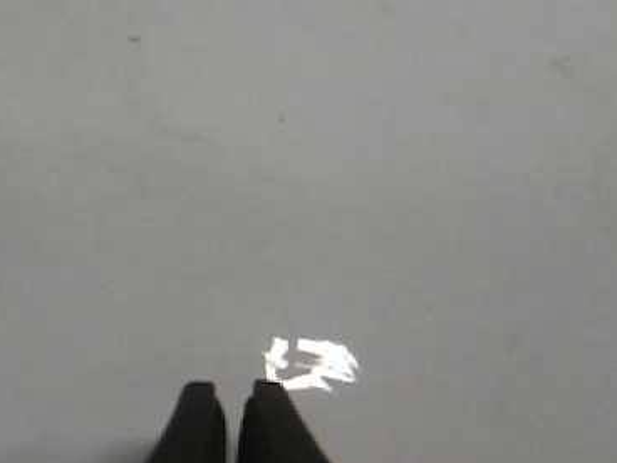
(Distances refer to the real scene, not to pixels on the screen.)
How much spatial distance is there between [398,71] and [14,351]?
0.286 feet

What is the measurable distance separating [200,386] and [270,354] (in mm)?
42

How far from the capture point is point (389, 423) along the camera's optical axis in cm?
15.0

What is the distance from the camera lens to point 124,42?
0.153 m

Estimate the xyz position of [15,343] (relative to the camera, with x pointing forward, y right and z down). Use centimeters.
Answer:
(14.5, -5.2, 2.0)

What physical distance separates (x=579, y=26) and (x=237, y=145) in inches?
2.69

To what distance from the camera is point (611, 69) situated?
0.525 feet

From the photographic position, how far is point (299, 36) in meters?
0.156

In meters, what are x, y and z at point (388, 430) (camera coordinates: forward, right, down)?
(0.150, 0.014, 0.035)

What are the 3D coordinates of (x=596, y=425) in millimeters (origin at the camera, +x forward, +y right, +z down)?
(154, 50, 34)

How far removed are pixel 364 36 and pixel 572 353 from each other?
6.9 cm

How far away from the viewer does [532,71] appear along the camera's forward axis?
6.25 inches

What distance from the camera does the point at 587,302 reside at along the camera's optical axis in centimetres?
15.5

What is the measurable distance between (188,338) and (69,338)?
0.070ft

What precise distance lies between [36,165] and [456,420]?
0.089 metres

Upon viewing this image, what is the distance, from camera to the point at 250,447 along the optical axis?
9.6 cm

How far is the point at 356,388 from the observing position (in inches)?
5.92

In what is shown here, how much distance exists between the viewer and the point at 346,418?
0.491 feet
